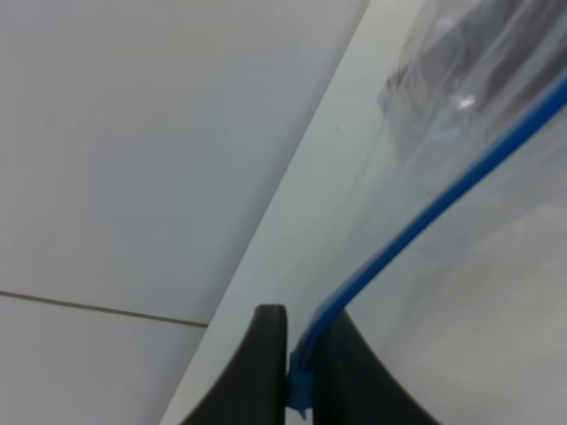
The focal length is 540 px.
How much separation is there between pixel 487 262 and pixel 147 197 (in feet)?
0.626

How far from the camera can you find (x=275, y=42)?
31.4 cm

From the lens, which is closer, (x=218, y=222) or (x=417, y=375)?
(x=417, y=375)

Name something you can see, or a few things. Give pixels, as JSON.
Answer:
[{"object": "stiffer blue zip strip", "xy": [425, 212]}]

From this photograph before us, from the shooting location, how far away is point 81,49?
0.280 meters

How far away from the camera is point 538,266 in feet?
0.660

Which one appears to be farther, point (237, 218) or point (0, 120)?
point (237, 218)

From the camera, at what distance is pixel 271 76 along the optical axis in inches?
12.58

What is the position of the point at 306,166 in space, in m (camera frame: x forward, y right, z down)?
(0.315, 0.010, -0.029)

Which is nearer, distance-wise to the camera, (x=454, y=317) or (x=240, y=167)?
(x=454, y=317)

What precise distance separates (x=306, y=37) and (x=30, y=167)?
0.170m

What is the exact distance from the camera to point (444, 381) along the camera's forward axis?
21.3 centimetres

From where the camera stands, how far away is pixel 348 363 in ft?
0.310

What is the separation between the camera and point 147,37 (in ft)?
0.972

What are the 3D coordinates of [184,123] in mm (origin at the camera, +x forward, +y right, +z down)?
(311, -60, -53)

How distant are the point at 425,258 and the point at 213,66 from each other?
0.532 feet

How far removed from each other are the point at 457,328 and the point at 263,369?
0.143 meters

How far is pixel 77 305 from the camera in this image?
320 millimetres
